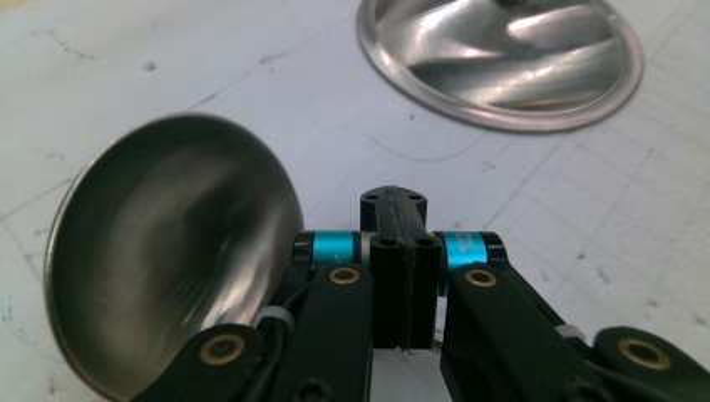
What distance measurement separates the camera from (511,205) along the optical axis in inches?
5.45

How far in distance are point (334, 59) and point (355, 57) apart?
1.1 cm

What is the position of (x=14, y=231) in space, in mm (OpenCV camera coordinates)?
(-119, 11, 126)

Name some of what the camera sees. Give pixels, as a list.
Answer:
- steel bowl [168, 283]

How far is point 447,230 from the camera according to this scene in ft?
0.433

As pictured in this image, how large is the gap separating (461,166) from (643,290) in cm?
7.5

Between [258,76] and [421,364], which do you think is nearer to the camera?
[421,364]

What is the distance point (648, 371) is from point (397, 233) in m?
0.046

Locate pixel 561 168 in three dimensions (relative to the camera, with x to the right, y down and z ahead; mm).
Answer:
(85, -13, 148)

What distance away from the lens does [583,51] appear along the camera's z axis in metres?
0.179

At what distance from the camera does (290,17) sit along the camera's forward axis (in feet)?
0.646

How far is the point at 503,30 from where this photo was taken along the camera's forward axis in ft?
0.601

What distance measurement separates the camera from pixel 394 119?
0.523ft

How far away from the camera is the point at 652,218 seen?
0.450ft

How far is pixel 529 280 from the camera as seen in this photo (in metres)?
0.123

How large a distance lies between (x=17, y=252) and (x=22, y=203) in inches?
0.81

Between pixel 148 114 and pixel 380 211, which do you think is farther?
pixel 148 114

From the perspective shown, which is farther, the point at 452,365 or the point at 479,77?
the point at 479,77
